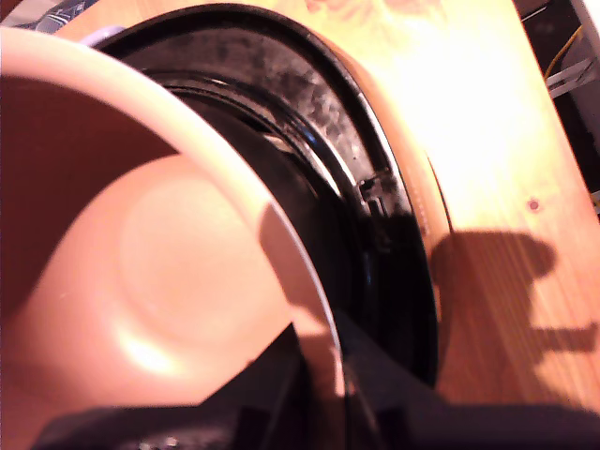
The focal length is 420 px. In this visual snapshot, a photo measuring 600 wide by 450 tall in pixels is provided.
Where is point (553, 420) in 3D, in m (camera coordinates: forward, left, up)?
(0.054, -0.032, -0.025)

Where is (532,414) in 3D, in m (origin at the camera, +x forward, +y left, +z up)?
(0.055, -0.030, -0.025)

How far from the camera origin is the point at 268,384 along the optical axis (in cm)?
8.7

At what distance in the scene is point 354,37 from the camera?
0.327 m

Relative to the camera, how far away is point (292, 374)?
9.2cm

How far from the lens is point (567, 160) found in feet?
0.966

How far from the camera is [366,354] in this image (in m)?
0.098

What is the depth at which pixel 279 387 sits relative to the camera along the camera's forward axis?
0.283 feet

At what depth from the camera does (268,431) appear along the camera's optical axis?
76 mm

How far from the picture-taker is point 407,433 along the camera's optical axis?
0.055 meters

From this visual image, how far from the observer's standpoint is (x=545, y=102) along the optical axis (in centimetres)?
29.4

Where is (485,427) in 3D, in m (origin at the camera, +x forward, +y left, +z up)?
(0.053, -0.023, -0.026)
